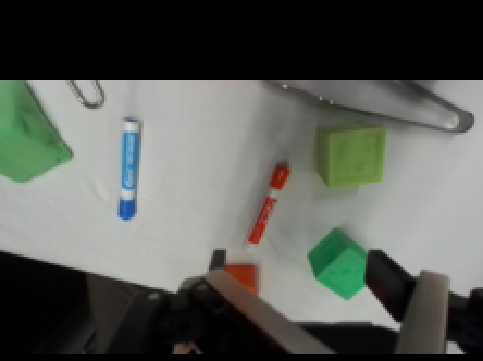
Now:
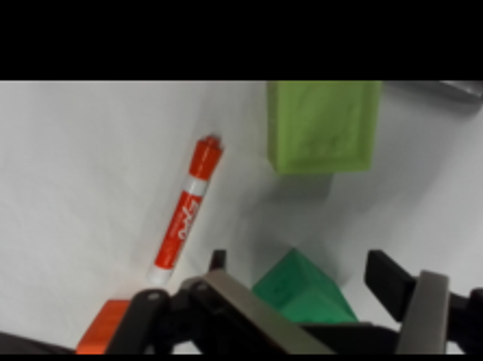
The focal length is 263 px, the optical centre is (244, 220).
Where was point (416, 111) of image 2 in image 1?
[414, 137]
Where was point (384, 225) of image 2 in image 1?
[396, 209]
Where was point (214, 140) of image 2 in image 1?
[284, 165]
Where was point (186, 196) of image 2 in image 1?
[268, 199]
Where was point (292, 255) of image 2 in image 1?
[334, 232]
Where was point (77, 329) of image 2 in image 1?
hidden
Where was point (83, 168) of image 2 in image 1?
[208, 186]
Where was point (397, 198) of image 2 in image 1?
[404, 192]
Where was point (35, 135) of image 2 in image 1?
[183, 170]
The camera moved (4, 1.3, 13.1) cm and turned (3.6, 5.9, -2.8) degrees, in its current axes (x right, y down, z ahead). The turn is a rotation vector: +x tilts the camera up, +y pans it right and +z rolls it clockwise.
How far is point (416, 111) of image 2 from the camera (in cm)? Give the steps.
Match in image 1: (414, 137)
Lens distortion: small
With the camera's turn undone = (414, 137) rotated by (-3.6, -5.9, 2.8) degrees = (379, 166)
Disparity in y = 166 - 111 = 55 px
Pixels from centre = 166 - 220 = -54 px
Depth = (focal length * move down - pixels from centre * move ahead) / disparity = (263 * 1.3 - (-54) * 13.1) / 55 = (341.9 - (-707.4)) / 55 = 1049.3 / 55 = 19.1 cm
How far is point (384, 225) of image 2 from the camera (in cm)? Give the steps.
Match in image 1: (396, 209)
Lens distortion: small
With the camera's turn undone = (396, 209) rotated by (-3.6, -5.9, 2.8) degrees = (362, 232)
Disparity in x = 362 - 384 = -22 px
Pixels from centre = 362 - 244 = 118 px
Depth = (focal length * move right - pixels from centre * move ahead) / disparity = (263 * 4 - 118 * 13.1) / (-22) = (1052 - 1545.8) / (-22) = -493.8 / (-22) = 22.4 cm
